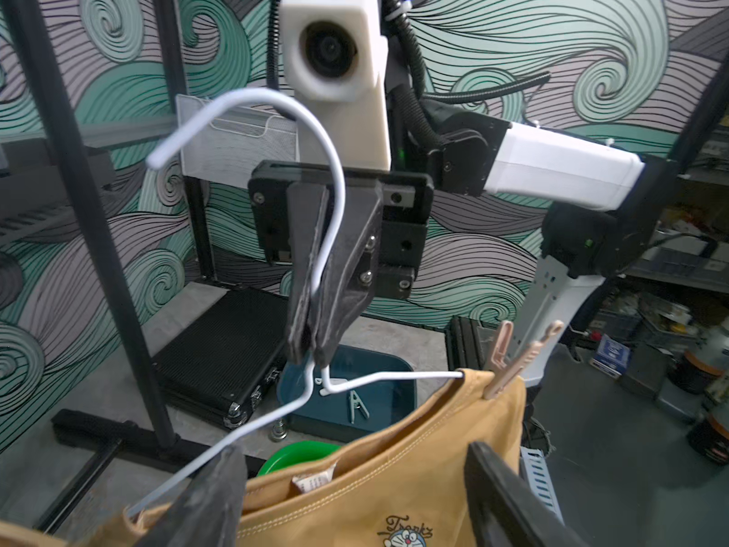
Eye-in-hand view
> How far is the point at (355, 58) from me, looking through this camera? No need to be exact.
12 cm
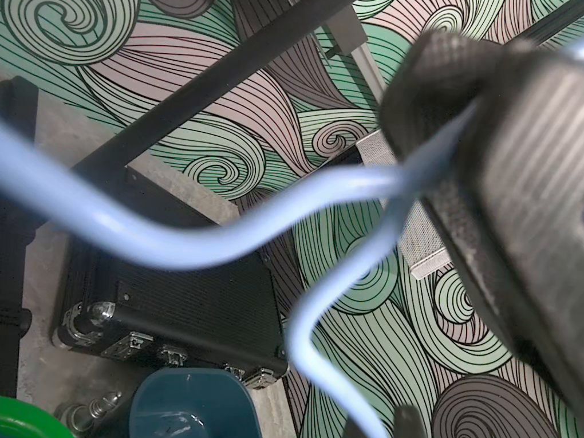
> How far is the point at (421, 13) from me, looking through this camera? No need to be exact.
61 cm
